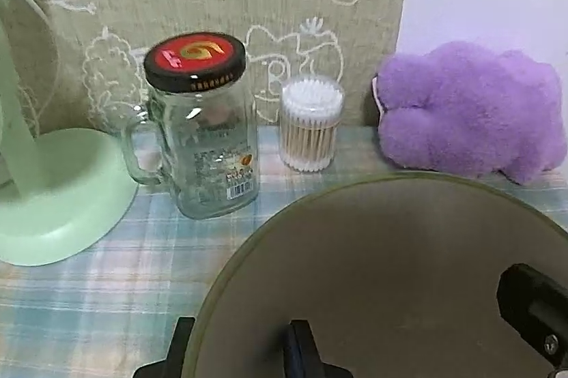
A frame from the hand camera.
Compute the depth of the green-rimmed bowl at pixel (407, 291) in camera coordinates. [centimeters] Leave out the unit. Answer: 13.8
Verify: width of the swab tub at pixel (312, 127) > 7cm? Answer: no
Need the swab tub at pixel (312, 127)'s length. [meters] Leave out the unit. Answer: 0.092
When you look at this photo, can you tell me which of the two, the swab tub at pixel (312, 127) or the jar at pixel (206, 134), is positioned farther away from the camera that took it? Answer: swab tub
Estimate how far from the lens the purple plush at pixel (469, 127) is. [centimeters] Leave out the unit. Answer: 33.9
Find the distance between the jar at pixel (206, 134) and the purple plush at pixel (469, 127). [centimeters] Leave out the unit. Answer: 24.1
